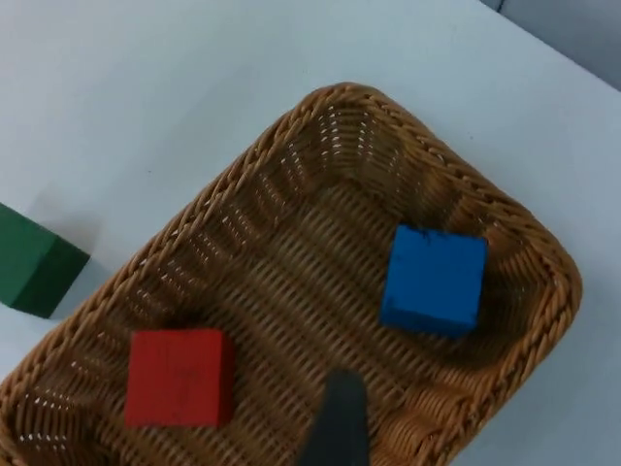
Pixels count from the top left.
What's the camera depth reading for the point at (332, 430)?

8.9 cm

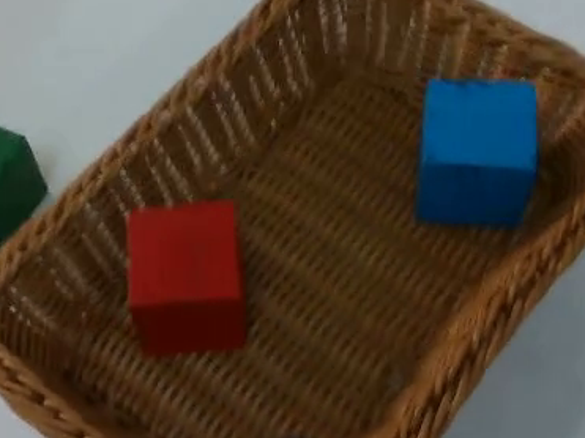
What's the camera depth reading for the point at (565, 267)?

41.6 cm

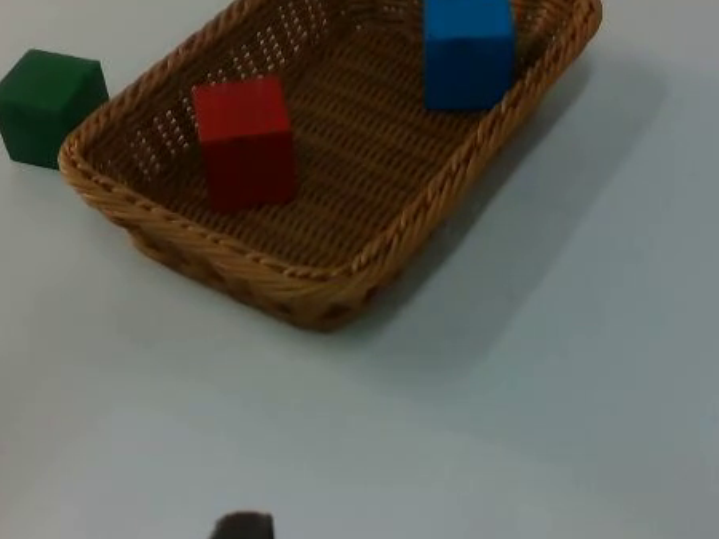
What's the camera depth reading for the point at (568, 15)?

59.8 cm

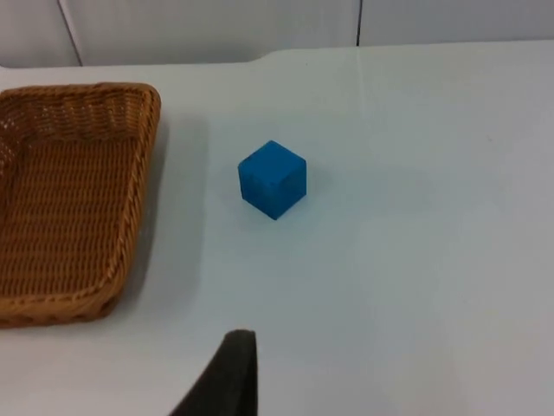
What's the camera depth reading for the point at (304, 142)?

61.5 cm

